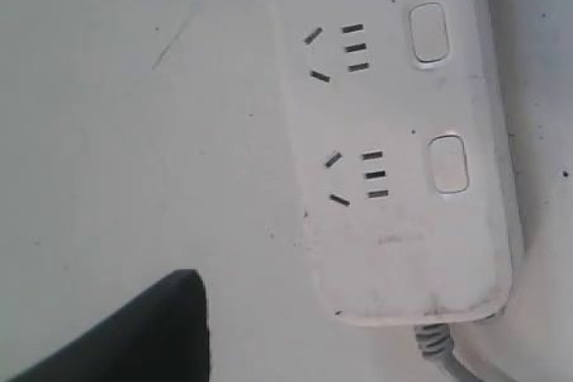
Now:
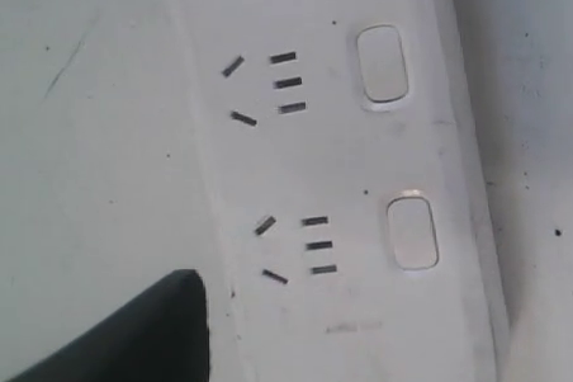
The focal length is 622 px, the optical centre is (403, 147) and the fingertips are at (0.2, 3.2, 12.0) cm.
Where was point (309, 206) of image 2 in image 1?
[368, 143]
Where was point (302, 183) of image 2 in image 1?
[363, 124]
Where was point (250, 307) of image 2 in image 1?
[319, 225]
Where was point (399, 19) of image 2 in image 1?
out of view
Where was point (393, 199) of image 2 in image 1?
[434, 138]
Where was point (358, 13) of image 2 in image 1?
out of view
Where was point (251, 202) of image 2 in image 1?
[323, 141]
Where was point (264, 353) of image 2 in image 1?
[328, 261]
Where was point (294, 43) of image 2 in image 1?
[361, 17]
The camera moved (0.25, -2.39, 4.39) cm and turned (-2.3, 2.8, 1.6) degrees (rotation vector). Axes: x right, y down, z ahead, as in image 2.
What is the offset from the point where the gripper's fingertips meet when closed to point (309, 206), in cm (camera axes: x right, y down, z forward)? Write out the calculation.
Match in image 1: (368, 143)
Lens distortion: small
With the camera's turn undone = (368, 143) rotated by (2.3, -2.8, -1.6) degrees = (337, 119)
Disparity in y = 119 - 206 = -87 px
Pixels from centre = 119 - 147 = -28 px
Depth = (focal length · move down - pixels from centre · move ahead) / disparity = (622 · (-2.39) - (-28) · 4.39) / (-87) = (-1486.58 - (-122.92)) / (-87) = -1363.66 / (-87) = 15.7 cm
Right of the camera = (x - centre x) · depth / focal length = (309 - 403) · 15.7 / 622 = -2.4 cm
Down from the camera = (y - centre y) · depth / focal length = (206 - 147) · 15.7 / 622 = 1.5 cm
Offset = (right, down, depth) - fingertips = (-2.4, 1.5, 15.7) - (0.2, 3.2, 12.0) = (-2.6, -1.7, 3.7) cm
Is that point where the fingertips would close? no
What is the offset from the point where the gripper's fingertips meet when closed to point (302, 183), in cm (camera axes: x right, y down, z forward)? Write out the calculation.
Match in image 1: (363, 124)
Lens distortion: small
With the camera's turn undone = (363, 124) rotated by (2.3, -2.8, -1.6) degrees = (331, 100)
Disparity in y = 100 - 183 = -83 px
Pixels from centre = 100 - 147 = -47 px
Depth = (focal length · move down - pixels from centre · move ahead) / disparity = (622 · (-2.39) - (-47) · 4.39) / (-83) = (-1486.58 - (-206.33)) / (-83) = -1280.25 / (-83) = 15.4 cm
Right of the camera = (x - centre x) · depth / focal length = (302 - 403) · 15.4 / 622 = -2.5 cm
Down from the camera = (y - centre y) · depth / focal length = (183 - 147) · 15.4 / 622 = 0.9 cm
Offset = (right, down, depth) - fingertips = (-2.5, 0.9, 15.4) - (0.2, 3.2, 12.0) = (-2.7, -2.3, 3.4) cm
Is that point where the fingertips would close? no
